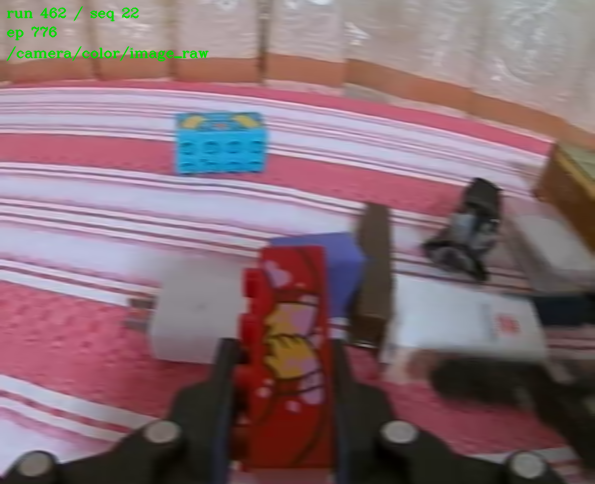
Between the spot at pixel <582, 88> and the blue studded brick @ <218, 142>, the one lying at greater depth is the spot at pixel <582, 88>.
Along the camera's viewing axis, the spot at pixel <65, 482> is six centimetres out.
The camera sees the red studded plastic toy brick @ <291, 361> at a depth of ten centimetres.
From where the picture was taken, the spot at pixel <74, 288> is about nineteen centimetres away.
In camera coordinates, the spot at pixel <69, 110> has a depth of thirty-six centimetres.
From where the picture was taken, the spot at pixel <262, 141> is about twenty-nine centimetres away.
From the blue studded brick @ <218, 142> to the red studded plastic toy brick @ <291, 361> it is twenty-one centimetres.
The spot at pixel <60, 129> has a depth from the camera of thirty-three centimetres.
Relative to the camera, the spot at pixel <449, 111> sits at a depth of forty-seven centimetres.
